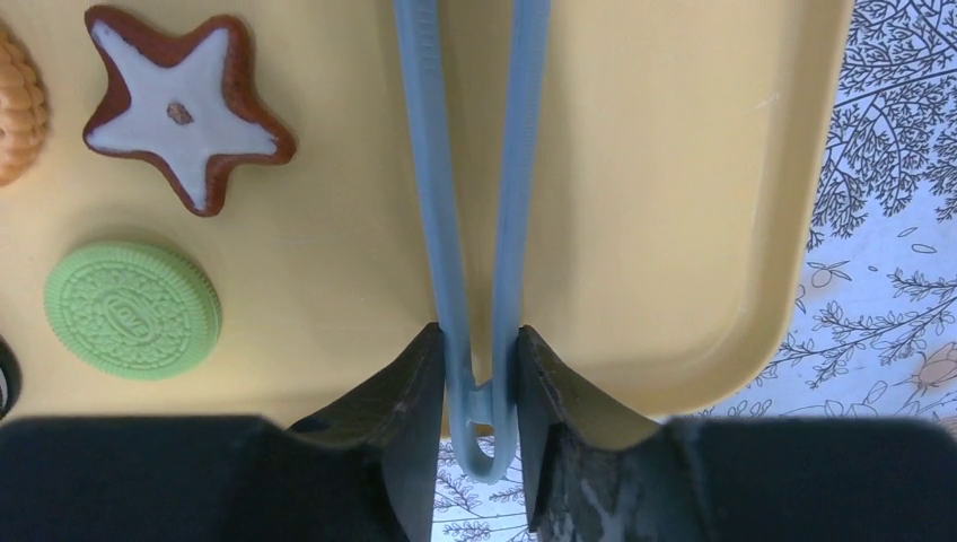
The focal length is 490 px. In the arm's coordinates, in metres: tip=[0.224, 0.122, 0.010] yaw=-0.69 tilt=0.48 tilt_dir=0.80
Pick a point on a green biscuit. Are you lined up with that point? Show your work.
Green biscuit: at (131, 307)
Where the gripper would land: (480, 330)
Error right in the image ≈ -0.100 m
Error up in the image ≈ 0.014 m
Image right, in the arm's axes = (cos(yaw), sin(yaw)) = (cos(-0.69), sin(-0.69)) = (0.771, -0.637)
Image up, in the arm's axes = (-sin(yaw), cos(yaw)) = (0.637, 0.771)
Move = error right × image right + error up × image up = -0.100 × (0.771, -0.637) + 0.014 × (0.637, 0.771) = (-0.068, 0.074) m
New position = tip + move = (0.224, 0.122) + (-0.068, 0.074) = (0.156, 0.196) m
Distance to move = √((-0.068)² + 0.074²) = 0.100 m
Lined up (within 0.02 m)? 0.100 ≥ 0.02, so no
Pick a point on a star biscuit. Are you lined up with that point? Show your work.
Star biscuit: at (181, 106)
Where the gripper would land: (480, 330)
Error right in the image ≈ -0.070 m
Error up in the image ≈ 0.068 m
Image right, in the arm's axes = (cos(yaw), sin(yaw)) = (cos(-0.69), sin(-0.69)) = (0.771, -0.637)
Image up, in the arm's axes = (-sin(yaw), cos(yaw)) = (0.637, 0.771)
Move = error right × image right + error up × image up = -0.070 × (0.771, -0.637) + 0.068 × (0.637, 0.771) = (-0.011, 0.097) m
New position = tip + move = (0.224, 0.122) + (-0.011, 0.097) = (0.213, 0.219) m
Distance to move = √((-0.011)² + 0.097²) = 0.098 m
Lined up (within 0.02 m)? 0.098 ≥ 0.02, so no
